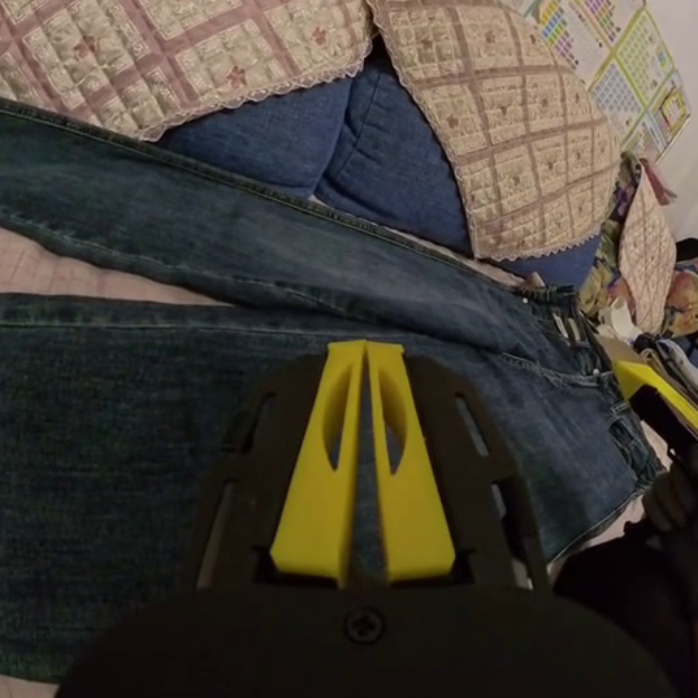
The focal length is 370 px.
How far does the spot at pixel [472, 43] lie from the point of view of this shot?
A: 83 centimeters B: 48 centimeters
A
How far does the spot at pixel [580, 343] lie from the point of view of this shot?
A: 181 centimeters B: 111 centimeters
B
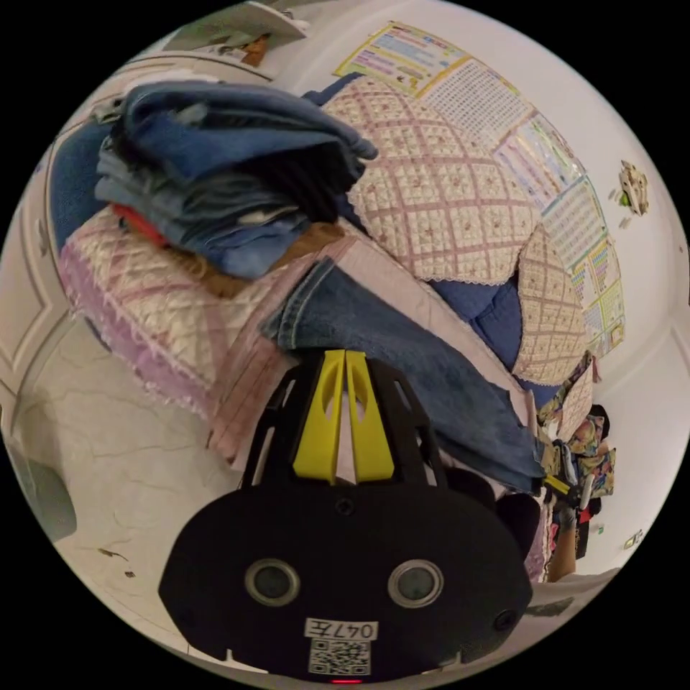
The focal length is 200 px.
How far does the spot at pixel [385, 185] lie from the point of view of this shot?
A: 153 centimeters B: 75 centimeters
B
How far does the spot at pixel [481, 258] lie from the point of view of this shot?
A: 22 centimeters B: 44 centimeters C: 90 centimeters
C
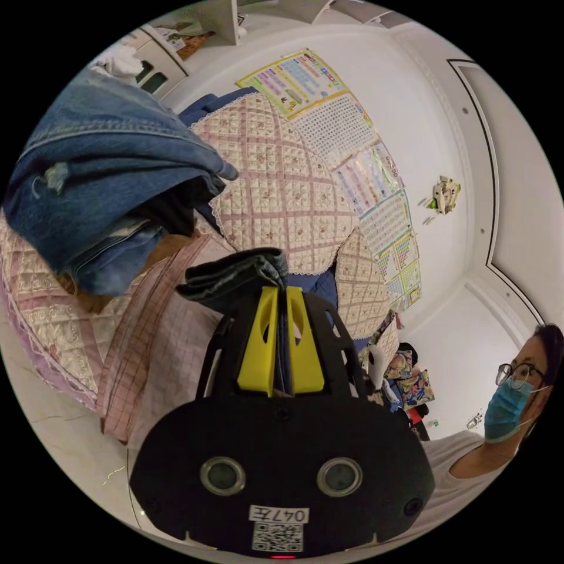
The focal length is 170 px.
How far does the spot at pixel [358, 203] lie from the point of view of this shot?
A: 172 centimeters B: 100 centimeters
A
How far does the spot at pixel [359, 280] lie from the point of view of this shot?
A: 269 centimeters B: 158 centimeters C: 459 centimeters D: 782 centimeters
B
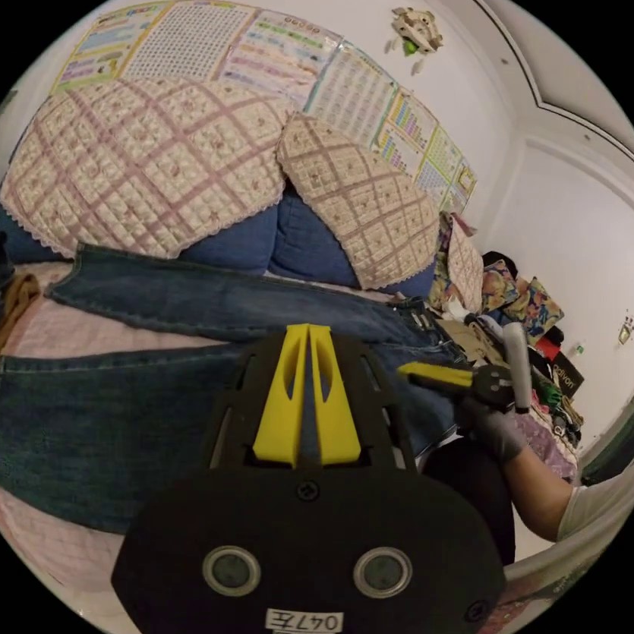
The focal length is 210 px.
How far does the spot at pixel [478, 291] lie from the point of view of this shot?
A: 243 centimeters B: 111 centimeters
A
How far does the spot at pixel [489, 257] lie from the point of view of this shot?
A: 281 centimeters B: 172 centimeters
A
